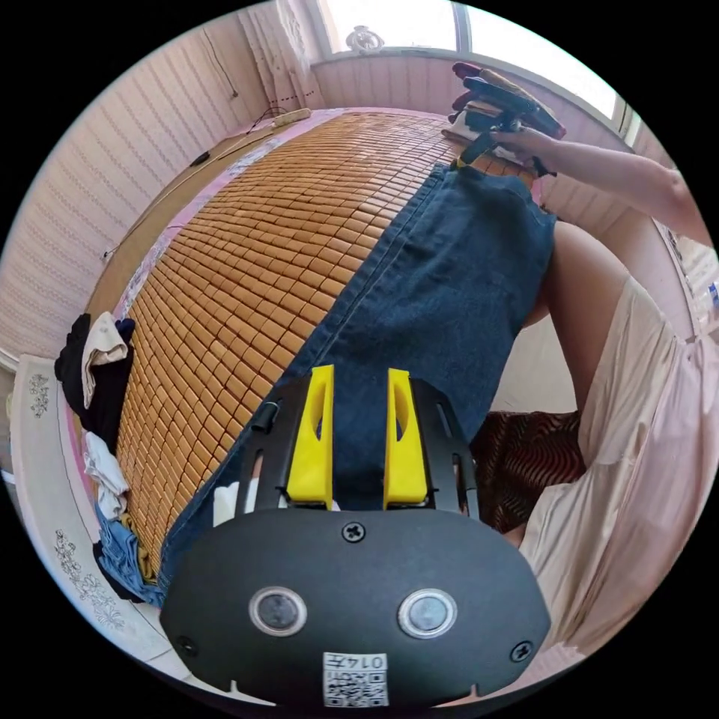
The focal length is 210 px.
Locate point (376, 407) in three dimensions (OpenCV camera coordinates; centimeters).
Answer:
(1.4, 4.3, 22.2)

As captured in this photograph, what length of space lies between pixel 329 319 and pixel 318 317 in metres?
0.018

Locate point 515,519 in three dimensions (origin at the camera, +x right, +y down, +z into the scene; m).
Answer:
(0.275, 0.273, 0.262)

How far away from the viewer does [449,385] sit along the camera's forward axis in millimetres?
223

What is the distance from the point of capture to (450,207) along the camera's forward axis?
0.900ft

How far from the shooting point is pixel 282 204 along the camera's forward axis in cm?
33.9

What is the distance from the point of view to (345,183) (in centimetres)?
33.3

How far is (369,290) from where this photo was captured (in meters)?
0.257

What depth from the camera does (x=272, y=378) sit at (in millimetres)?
252

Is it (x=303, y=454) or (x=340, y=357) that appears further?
(x=340, y=357)

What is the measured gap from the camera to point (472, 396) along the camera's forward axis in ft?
0.727

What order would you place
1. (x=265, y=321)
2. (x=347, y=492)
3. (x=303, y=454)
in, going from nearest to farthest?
1. (x=303, y=454)
2. (x=347, y=492)
3. (x=265, y=321)

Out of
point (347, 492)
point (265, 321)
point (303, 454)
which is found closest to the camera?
point (303, 454)

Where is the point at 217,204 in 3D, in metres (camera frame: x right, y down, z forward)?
(-0.408, -0.458, 0.397)

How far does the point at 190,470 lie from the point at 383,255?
429 mm

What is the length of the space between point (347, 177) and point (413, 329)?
1.263 ft

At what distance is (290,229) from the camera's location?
0.317 m

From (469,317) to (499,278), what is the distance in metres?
0.085

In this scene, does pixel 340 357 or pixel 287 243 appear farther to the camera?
pixel 287 243

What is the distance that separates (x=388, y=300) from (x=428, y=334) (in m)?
0.063

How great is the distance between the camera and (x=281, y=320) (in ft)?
0.889

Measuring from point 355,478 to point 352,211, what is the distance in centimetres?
39.4
